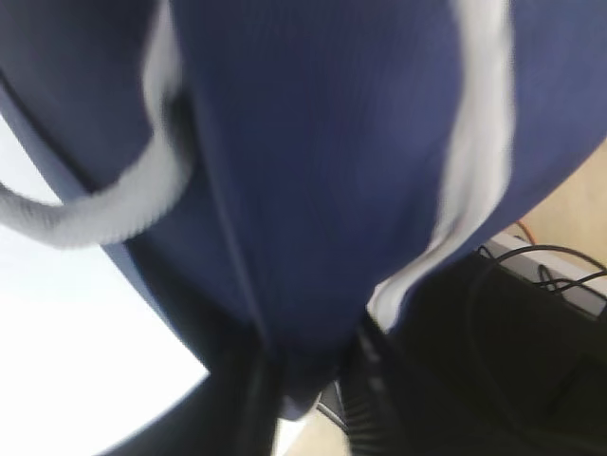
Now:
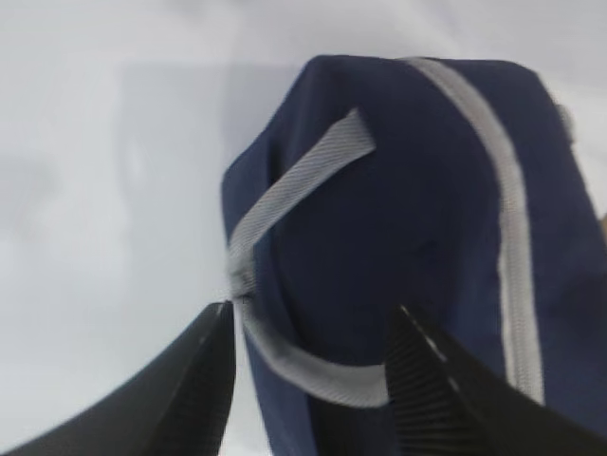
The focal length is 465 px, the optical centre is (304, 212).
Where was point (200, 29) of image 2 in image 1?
out of view
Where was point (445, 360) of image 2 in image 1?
on the gripper
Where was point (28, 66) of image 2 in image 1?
out of view
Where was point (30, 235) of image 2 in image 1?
out of view
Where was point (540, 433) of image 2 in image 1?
on the gripper
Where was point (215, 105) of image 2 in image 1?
out of view
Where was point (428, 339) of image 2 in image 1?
on the gripper
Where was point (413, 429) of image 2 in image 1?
on the gripper
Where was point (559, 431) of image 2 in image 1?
on the gripper
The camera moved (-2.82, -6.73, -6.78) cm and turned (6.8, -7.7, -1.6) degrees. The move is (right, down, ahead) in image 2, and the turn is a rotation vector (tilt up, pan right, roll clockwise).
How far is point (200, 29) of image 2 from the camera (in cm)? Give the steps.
Same point in image 1: out of view, so can't triangulate
Depth by eye: about 39.5 cm
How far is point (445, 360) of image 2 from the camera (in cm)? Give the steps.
Same point in image 1: it moves with the camera, so can't triangulate
Depth by eye: about 8.7 cm
